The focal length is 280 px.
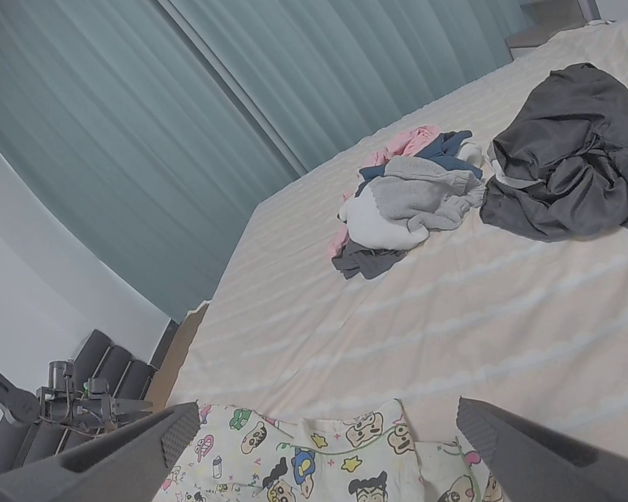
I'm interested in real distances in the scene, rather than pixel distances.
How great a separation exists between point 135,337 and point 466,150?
2271 millimetres

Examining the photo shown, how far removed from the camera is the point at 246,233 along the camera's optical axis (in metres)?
1.224

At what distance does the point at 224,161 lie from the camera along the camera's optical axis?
4.961ft

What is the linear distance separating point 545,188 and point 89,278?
7.873 feet

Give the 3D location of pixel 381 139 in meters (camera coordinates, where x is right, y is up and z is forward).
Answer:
(0.265, 0.443, 1.047)

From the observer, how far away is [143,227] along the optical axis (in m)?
1.717

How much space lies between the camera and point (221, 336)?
2.257 feet

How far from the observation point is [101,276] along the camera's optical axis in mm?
1763

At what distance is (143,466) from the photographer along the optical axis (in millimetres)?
54

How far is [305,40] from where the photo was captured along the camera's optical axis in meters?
1.151

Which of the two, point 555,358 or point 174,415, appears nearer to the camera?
point 174,415

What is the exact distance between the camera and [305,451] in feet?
0.892

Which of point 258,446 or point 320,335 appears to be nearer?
point 258,446

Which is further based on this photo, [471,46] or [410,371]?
[471,46]

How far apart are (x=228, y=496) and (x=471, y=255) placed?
49.8 centimetres

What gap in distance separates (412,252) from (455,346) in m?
0.204

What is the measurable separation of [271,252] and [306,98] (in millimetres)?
899

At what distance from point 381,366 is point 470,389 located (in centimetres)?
12.2

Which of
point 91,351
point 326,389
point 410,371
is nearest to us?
point 410,371

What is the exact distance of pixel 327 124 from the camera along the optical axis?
1386mm

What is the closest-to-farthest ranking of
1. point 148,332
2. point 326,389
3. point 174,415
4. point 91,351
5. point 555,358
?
1. point 174,415
2. point 555,358
3. point 326,389
4. point 91,351
5. point 148,332

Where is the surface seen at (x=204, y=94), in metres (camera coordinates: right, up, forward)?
(-0.564, 0.813, 1.280)

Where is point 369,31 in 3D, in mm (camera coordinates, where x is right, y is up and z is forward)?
(258, 1059, 1119)
